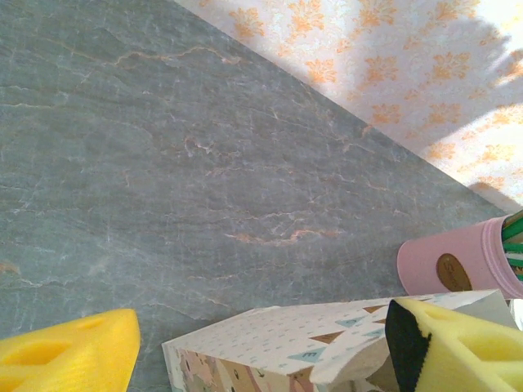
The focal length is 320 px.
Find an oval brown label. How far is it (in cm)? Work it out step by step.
Pixel: (451, 273)
Edges: (440, 280), (463, 269)
Size in the image = sqrt((463 - 440)**2 + (280 - 269)**2) = 25 px
True size ~ 3.4 cm
Distance from the camera = focal length * true size / size in the image = 320 * 3.4 / 25 = 43.5 cm
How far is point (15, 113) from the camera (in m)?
0.335
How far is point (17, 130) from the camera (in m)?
0.331
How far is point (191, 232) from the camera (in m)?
0.376
